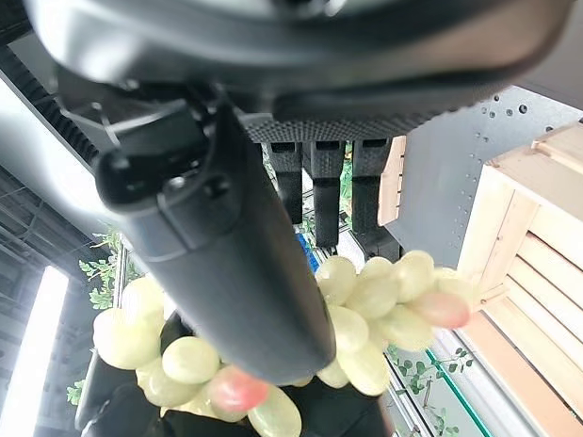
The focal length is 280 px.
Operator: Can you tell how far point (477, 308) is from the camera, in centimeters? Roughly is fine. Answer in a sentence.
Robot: Relative to the camera, point (477, 308) sits at a depth of 58cm.
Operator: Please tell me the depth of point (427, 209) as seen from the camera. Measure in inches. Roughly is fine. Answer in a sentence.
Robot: Point (427, 209) lies at roughly 29in from the camera.
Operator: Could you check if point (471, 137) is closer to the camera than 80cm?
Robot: Yes.
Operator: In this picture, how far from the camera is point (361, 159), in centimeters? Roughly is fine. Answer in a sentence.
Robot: Measured from the camera, point (361, 159) is 12cm away.
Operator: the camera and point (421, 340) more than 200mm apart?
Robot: No.
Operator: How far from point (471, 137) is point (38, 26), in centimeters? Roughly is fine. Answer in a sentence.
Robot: A straight line from point (38, 26) to point (471, 137) would be 59cm long.
